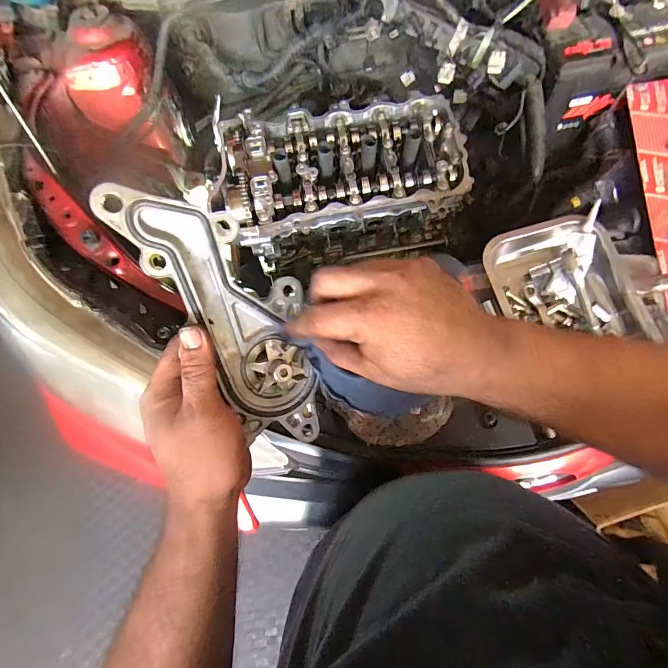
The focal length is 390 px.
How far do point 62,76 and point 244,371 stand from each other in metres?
0.783

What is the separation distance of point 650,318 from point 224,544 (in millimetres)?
599

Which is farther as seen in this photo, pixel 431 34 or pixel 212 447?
pixel 431 34

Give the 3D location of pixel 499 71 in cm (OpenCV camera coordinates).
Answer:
(30.2, -48.0, 72.0)

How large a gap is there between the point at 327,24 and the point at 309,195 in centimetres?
39.2

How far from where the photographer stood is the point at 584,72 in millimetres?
689

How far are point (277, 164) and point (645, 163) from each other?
24.78 inches

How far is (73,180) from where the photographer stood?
774mm

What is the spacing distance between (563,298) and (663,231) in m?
0.234

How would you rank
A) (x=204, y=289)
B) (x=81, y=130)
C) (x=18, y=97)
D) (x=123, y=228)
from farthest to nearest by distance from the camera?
1. (x=81, y=130)
2. (x=18, y=97)
3. (x=204, y=289)
4. (x=123, y=228)

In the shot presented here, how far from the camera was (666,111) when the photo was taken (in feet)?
2.273

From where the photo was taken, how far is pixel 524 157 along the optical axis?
30.85 inches

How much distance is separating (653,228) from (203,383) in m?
0.742

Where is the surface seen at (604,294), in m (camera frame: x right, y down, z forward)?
(0.394, -0.057, 0.575)

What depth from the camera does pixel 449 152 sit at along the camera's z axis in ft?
2.430

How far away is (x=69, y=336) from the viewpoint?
56.9cm

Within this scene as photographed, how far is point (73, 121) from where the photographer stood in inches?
29.67

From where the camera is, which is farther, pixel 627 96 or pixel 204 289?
pixel 627 96

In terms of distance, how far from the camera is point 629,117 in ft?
2.321

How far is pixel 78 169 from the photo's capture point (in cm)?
77.8

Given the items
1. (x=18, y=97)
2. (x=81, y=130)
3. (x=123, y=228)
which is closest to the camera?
(x=123, y=228)

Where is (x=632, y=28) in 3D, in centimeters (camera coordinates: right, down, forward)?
(51.4, -52.6, 67.9)

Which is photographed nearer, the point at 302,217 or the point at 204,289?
the point at 204,289
